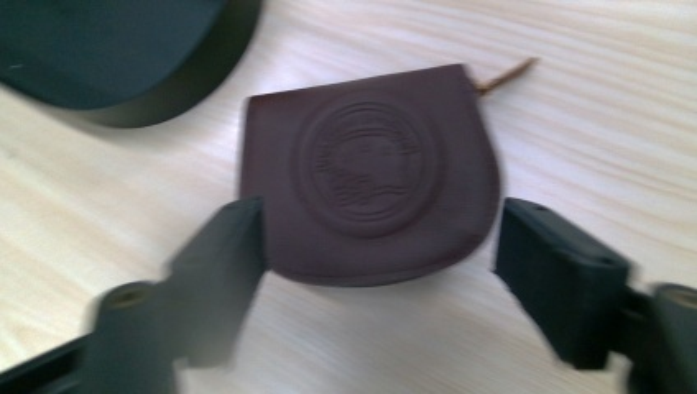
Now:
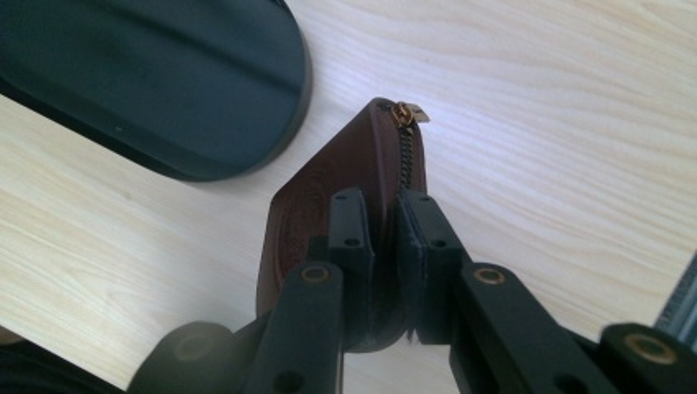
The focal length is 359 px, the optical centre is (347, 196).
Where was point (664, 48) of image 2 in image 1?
out of view
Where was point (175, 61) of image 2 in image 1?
out of view
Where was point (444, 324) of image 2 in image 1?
on the gripper
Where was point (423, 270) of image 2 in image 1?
on the gripper
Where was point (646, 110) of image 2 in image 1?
out of view
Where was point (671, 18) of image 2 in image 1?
out of view
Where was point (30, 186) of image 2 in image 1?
out of view
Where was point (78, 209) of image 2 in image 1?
out of view
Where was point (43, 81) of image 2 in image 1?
out of view
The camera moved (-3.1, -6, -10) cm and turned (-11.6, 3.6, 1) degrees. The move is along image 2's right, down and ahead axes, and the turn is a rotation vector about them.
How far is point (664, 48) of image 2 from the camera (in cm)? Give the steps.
Match in image 1: out of view, so can't triangulate
Depth by eye ≈ 23.8 cm
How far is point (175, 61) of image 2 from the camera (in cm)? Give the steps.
Match in image 1: out of view, so can't triangulate
Depth by eye ≈ 26.8 cm
